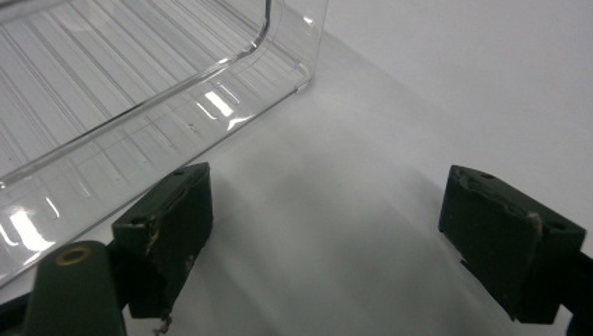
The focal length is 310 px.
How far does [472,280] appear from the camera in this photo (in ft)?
0.351

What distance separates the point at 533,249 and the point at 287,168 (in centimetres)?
8.1

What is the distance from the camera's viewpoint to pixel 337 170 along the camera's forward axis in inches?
4.85

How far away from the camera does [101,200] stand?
107 mm

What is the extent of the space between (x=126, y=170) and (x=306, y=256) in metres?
0.074

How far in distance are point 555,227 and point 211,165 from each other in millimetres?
104

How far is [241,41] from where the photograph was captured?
0.501ft

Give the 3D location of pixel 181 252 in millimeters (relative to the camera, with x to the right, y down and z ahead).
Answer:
(-27, 20, 72)

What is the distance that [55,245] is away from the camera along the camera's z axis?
0.324ft

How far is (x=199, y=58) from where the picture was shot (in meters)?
0.145

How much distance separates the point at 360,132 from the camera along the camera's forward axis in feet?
0.439

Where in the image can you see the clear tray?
(140, 91)

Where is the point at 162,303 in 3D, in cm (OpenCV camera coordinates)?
(-2.9, 2.9, 6.5)

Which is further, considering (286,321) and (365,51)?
(365,51)

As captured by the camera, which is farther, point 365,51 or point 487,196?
point 365,51

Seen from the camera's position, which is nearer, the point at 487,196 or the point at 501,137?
the point at 487,196

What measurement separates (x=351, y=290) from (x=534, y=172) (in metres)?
0.100

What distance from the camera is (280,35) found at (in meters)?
0.157
